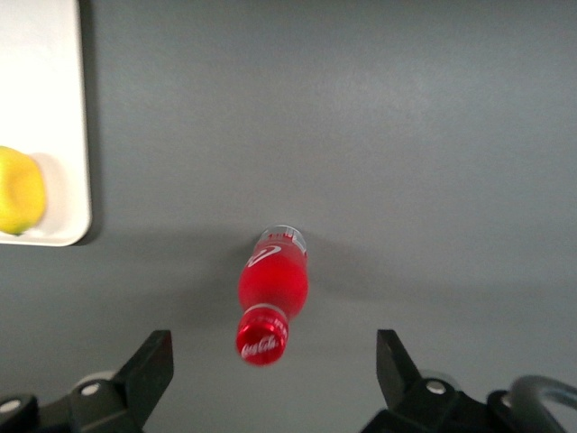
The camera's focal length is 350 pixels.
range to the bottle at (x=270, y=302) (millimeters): 205
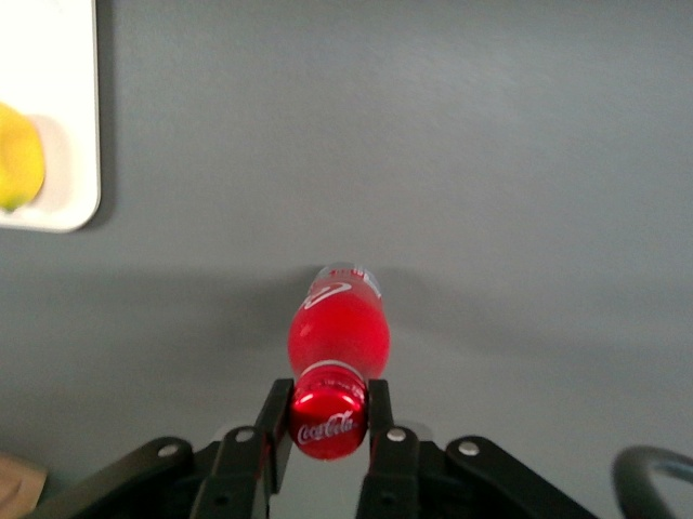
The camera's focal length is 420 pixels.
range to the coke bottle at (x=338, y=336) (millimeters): 172
